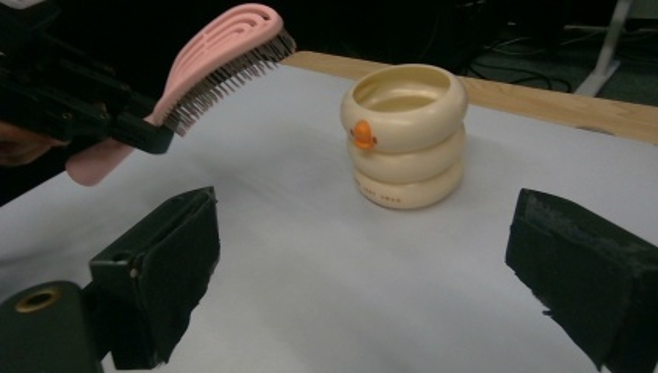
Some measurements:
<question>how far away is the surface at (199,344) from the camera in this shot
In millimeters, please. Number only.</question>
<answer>253</answer>
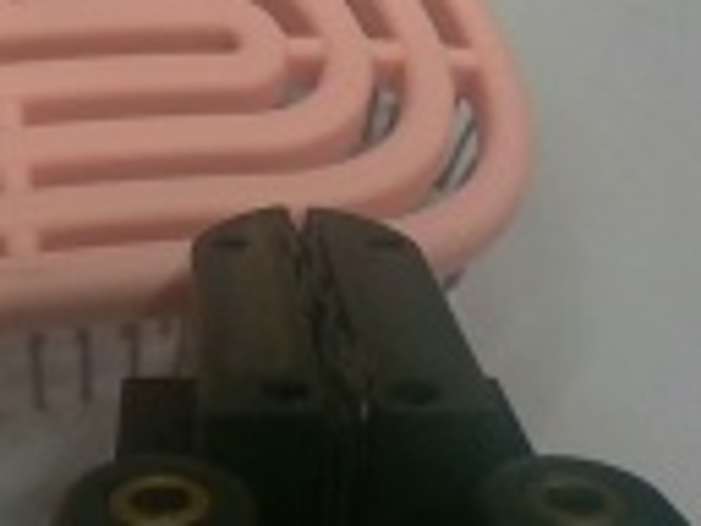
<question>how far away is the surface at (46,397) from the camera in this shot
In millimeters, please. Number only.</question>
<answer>127</answer>
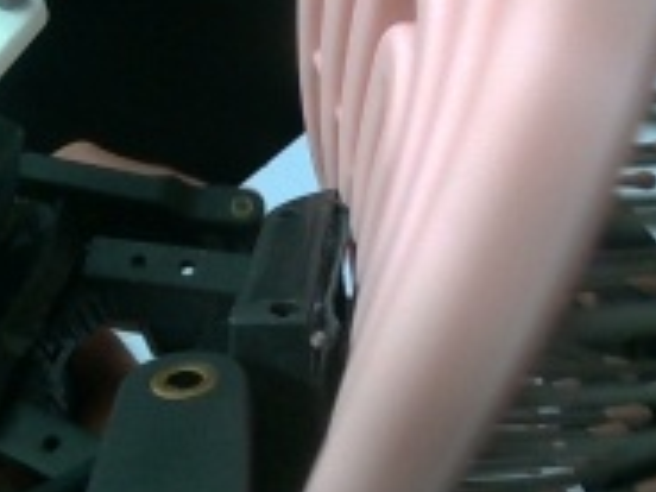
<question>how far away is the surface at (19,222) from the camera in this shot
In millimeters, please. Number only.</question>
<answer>160</answer>
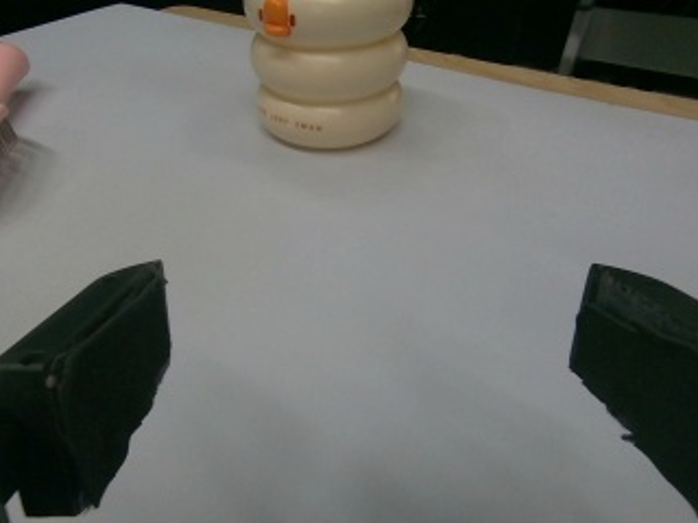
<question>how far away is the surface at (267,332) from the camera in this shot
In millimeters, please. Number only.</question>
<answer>198</answer>
